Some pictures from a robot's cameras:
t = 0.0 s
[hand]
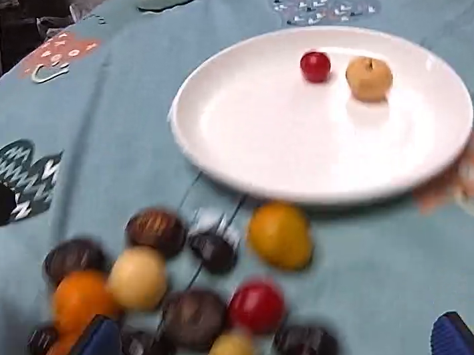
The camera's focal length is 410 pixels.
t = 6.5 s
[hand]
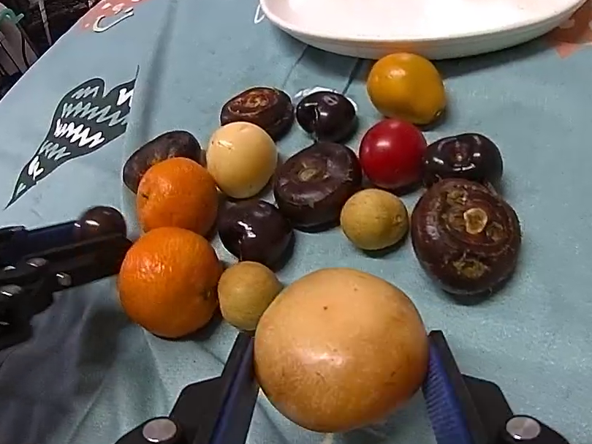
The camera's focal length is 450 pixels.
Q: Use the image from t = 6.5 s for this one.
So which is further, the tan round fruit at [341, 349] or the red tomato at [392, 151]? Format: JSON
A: {"result": "red tomato"}
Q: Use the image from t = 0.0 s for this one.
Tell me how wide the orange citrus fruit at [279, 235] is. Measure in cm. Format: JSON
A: {"result_cm": 3.9}
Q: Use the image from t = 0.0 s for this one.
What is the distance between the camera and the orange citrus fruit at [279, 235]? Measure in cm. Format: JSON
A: {"result_cm": 24.2}
